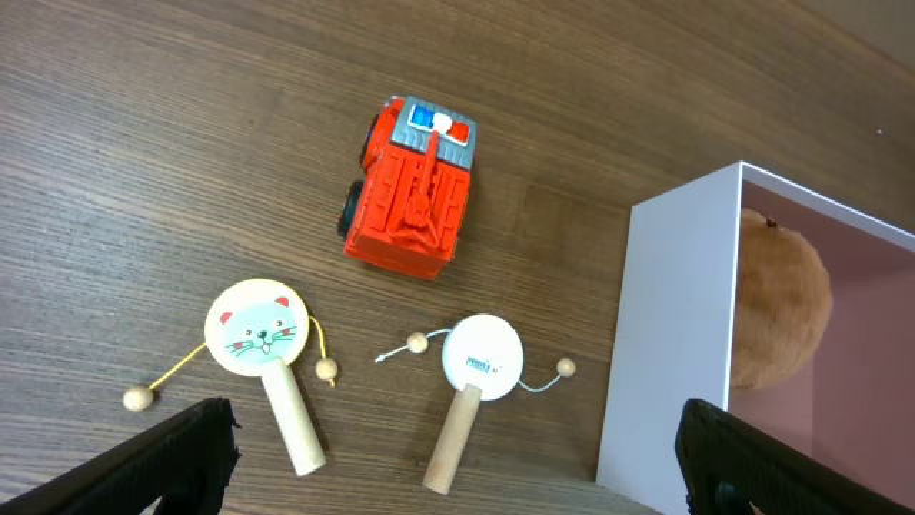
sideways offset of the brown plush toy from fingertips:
0.177 m to the right
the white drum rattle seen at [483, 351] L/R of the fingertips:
right
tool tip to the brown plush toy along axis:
0.150 m
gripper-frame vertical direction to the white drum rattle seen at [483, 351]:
down
